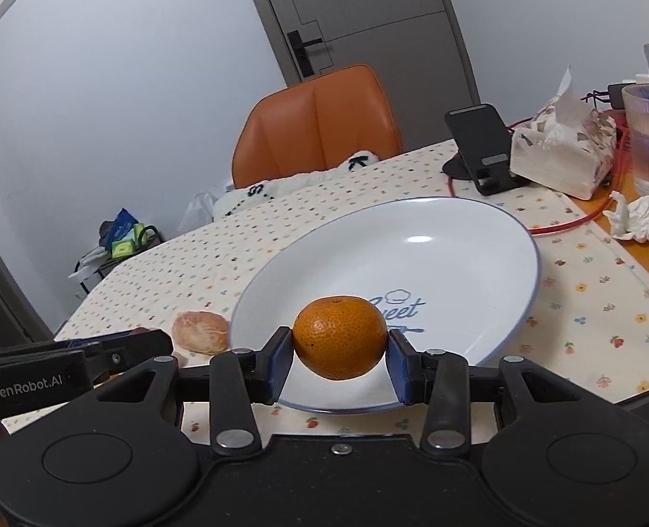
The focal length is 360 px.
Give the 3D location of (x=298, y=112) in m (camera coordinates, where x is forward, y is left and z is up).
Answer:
(0.844, 0.067, 0.377)

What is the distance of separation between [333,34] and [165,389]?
5.659 ft

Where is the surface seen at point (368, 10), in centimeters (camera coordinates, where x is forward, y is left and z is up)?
(134.7, -19.0, 116.4)

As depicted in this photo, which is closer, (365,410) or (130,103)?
(365,410)

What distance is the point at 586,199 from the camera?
10.20 inches

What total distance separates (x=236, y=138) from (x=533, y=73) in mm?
1368

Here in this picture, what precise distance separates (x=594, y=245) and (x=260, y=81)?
1.67 meters

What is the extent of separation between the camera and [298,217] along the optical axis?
468 millimetres

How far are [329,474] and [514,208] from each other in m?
0.31

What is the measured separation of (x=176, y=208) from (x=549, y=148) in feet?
6.33

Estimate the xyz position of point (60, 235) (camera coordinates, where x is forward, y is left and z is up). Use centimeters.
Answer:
(195.4, 179.9, 16.8)

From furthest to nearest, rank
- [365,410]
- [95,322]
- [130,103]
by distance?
[130,103], [95,322], [365,410]

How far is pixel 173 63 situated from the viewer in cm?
147.4

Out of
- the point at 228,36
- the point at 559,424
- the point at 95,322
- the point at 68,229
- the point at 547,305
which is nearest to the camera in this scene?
the point at 559,424

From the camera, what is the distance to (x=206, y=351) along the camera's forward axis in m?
0.28

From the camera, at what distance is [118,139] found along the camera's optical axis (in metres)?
1.66

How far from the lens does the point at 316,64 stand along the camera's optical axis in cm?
149.3

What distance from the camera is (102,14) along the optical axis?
1.29 m

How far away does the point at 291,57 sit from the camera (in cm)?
147.5

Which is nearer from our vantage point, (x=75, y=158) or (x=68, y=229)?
(x=75, y=158)

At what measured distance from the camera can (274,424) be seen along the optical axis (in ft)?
0.66

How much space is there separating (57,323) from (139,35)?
7.283ft

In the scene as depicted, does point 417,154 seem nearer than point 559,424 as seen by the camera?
No
